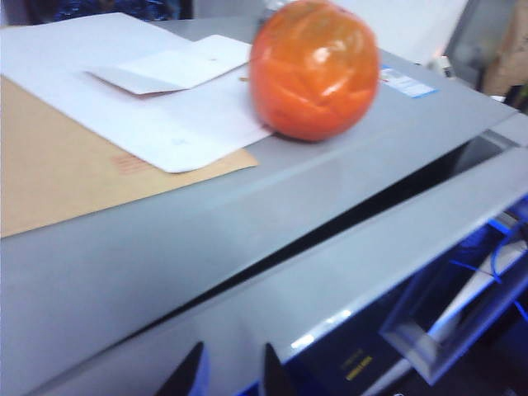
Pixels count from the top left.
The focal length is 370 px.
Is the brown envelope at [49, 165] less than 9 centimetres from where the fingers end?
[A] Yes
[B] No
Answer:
B
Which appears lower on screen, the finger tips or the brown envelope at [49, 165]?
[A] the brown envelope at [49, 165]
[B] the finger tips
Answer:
B
